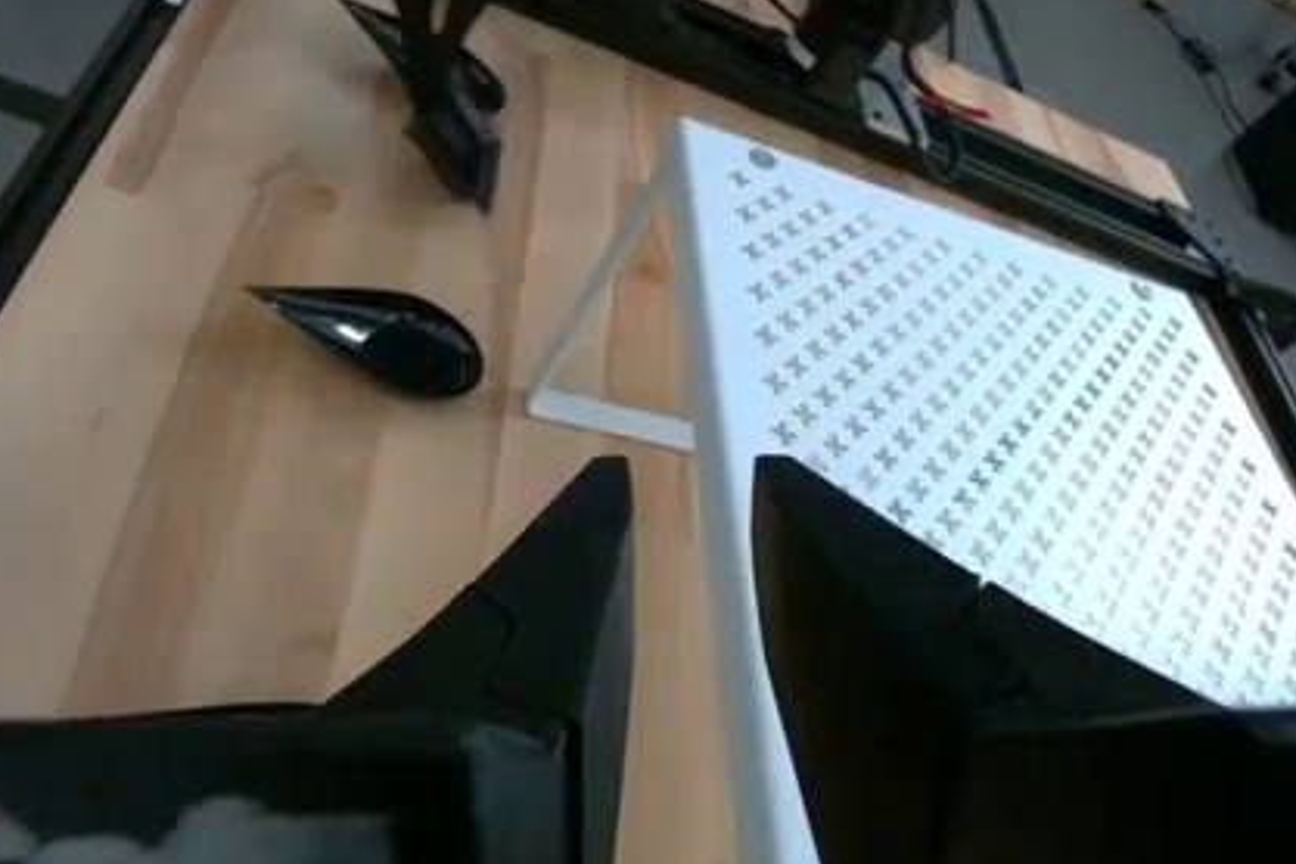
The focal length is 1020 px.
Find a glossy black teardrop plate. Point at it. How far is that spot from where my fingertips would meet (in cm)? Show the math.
Where the fingertips would meet: pixel (721, 512), depth ≈ 10.9 cm
Glossy black teardrop plate: pixel (393, 330), depth ≈ 39.8 cm
Ahead = object depth - fingertip depth = 39.8 - 10.9 = 28.9 cm
Right of the fingertips ≈ -10.0 cm
Down from the fingertips ≈ -2.2 cm
Straight-line distance = √(ahead² + right² + down²) = √(28.9² + (-10.0)² + (-2.2)²) = 30.7 cm
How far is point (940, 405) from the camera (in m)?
0.288
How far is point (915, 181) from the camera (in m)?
0.673
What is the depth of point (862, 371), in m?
0.284
